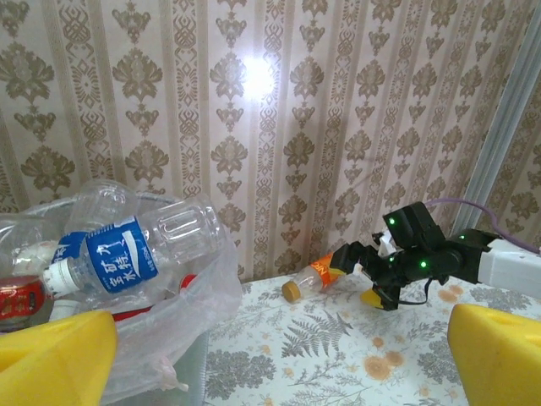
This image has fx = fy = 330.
(1) Give your best guess for how wide the crushed plastic bottle at (122, 254) is. Measure in centimeters. Digits only.
Solution: 7.3
(2) Compute the real length of the crushed plastic bottle at (122, 254). Measure in centimeters. Digits only.
Solution: 16.6
(3) Between the crushed plastic bottle at (122, 254) and the wallpaper at (318, 116), which is nearer the lens?
Solution: crushed plastic bottle
(4) If I drew a straight line from the crushed plastic bottle at (122, 254) to the wallpaper at (318, 116), how long would it be? Measure in centimeters. Digits only.
Solution: 46.0
